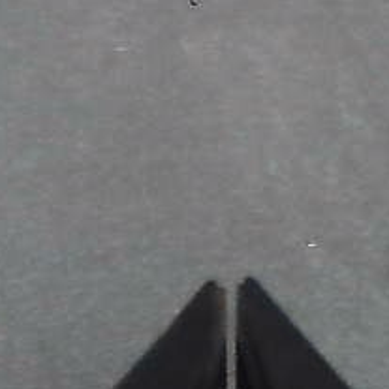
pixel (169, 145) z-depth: 0.368m
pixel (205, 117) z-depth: 0.385m
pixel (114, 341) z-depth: 0.284m
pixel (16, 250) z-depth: 0.317m
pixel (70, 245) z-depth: 0.319m
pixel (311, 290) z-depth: 0.301m
